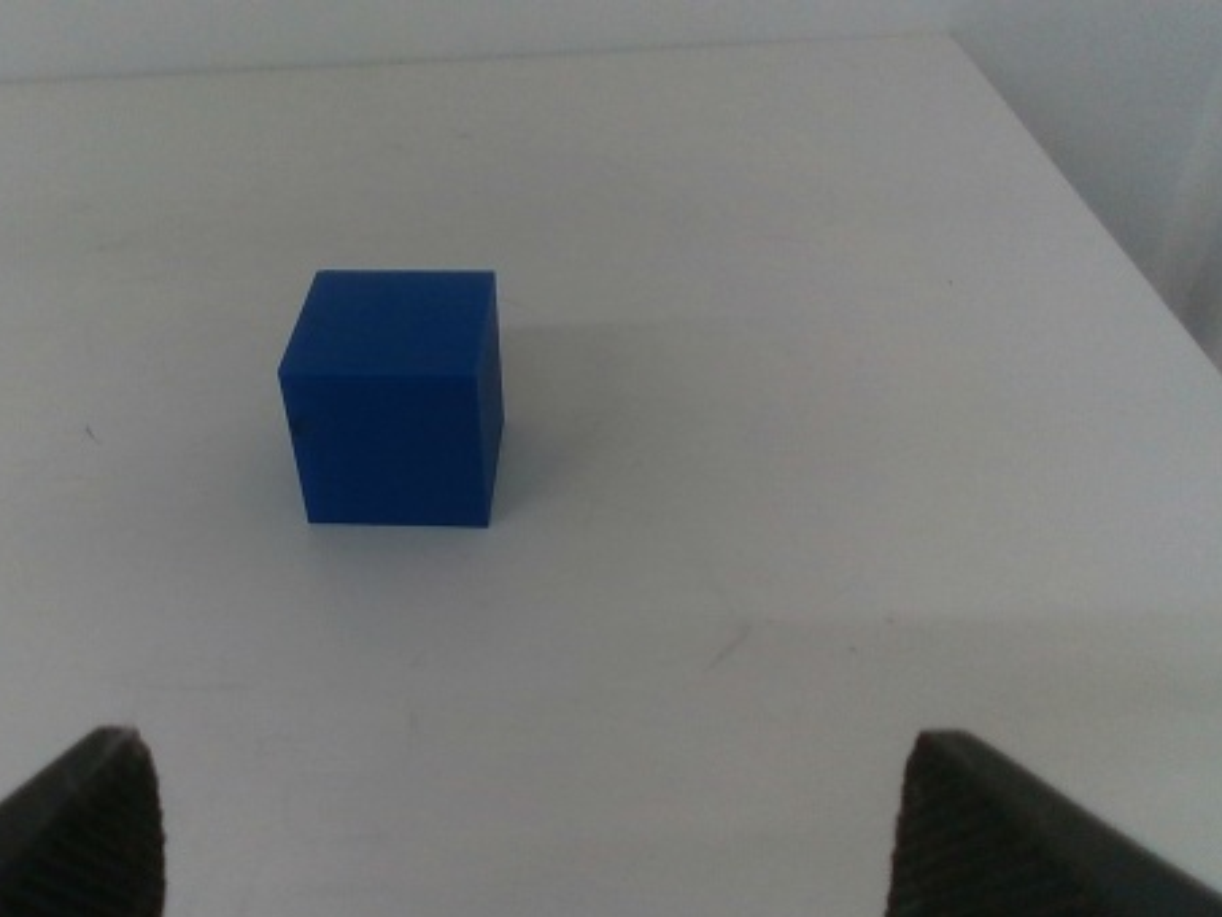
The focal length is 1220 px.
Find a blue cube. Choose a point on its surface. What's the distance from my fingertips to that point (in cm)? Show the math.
Where the fingertips would meet: pixel (523, 820), depth: about 11.9 cm
Blue cube: pixel (392, 365), depth: about 30.7 cm
Ahead = object depth - fingertip depth = 30.7 - 11.9 = 18.8 cm
Right of the fingertips: about -2.1 cm
Down from the fingertips: about -6.4 cm
Straight-line distance = sqrt(ahead^2 + right^2 + down^2) = sqrt(18.8^2 + (-2.1)^2 + (-6.4)^2) = 20.0 cm
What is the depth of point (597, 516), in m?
0.333
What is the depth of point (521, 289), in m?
0.431
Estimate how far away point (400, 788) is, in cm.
26.6
